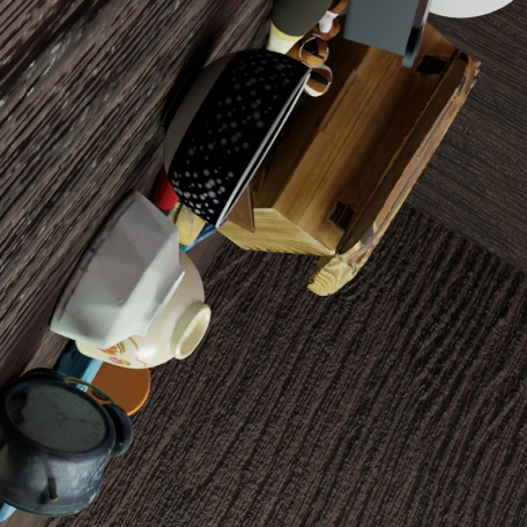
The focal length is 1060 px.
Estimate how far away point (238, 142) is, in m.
0.660
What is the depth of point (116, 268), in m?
0.716
